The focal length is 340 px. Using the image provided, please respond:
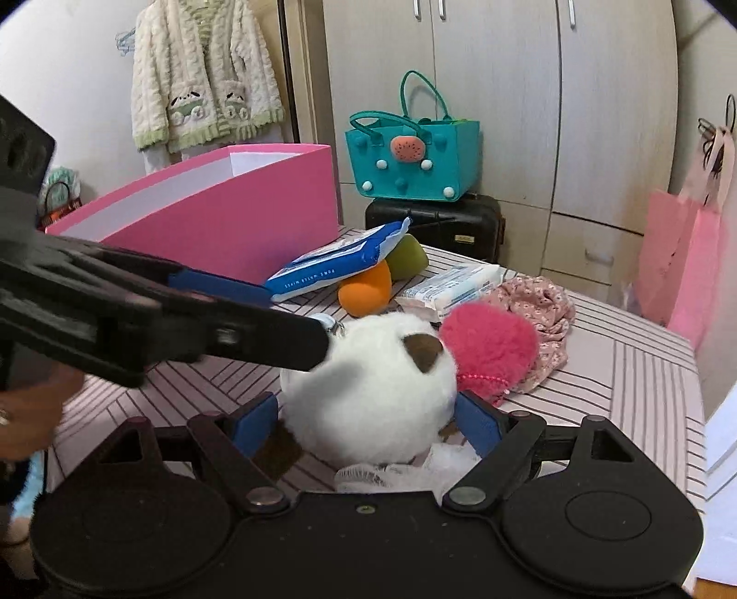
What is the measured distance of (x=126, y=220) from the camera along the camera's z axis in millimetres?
344

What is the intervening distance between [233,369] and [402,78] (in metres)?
0.970

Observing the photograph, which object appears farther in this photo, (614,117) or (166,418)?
(614,117)

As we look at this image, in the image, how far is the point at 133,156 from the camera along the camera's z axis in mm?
1247

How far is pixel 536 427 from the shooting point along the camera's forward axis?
0.084 m

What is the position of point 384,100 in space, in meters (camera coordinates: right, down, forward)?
(0.060, -0.671, 0.888)

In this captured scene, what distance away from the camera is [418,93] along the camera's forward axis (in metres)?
0.832

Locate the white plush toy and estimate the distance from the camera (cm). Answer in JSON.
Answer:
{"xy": [373, 392], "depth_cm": 13.1}

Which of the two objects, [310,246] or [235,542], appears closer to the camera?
[235,542]

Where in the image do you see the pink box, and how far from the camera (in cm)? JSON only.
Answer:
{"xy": [221, 212], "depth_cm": 25.5}

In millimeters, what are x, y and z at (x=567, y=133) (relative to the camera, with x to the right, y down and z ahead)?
(543, -504, 702)

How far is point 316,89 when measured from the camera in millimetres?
1084

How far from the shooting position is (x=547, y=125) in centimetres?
71.8

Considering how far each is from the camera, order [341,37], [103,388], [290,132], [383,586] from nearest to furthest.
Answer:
[383,586] → [103,388] → [341,37] → [290,132]

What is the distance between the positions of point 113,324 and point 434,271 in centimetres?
30.0

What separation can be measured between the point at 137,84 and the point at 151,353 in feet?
3.993

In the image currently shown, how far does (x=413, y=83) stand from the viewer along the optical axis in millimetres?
817

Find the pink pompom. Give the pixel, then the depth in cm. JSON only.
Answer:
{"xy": [491, 346], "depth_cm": 18.3}

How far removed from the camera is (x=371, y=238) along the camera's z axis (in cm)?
25.5

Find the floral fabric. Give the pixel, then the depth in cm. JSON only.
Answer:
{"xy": [546, 304], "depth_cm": 22.3}

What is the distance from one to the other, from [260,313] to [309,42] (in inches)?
53.48
